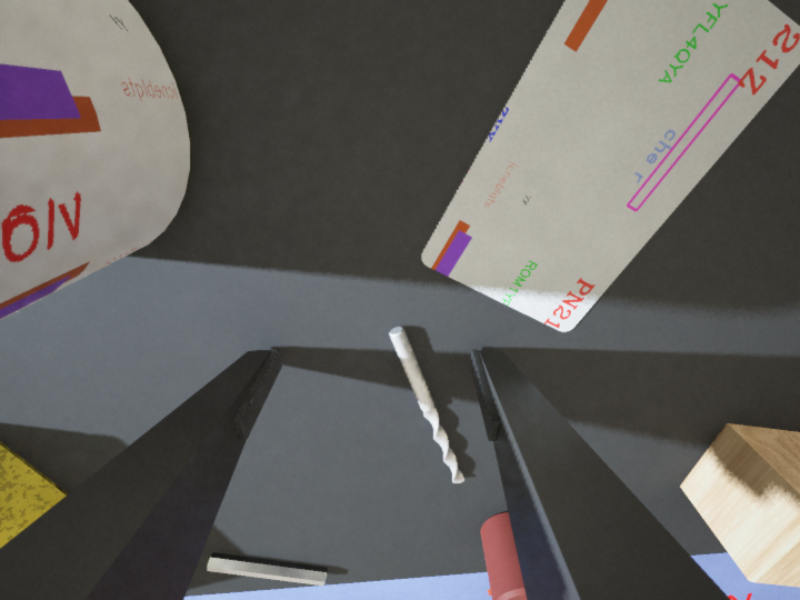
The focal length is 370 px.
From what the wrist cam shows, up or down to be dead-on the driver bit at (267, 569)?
down
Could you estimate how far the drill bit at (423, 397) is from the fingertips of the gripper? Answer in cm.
approx. 2.2 centimeters
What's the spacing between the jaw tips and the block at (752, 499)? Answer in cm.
approx. 13.2 centimeters
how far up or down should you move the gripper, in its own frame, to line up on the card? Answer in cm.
6.4 centimeters up
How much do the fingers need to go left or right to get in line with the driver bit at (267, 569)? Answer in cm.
5.5 centimeters left
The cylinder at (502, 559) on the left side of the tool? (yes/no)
no
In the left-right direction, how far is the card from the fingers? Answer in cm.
5.9 centimeters right
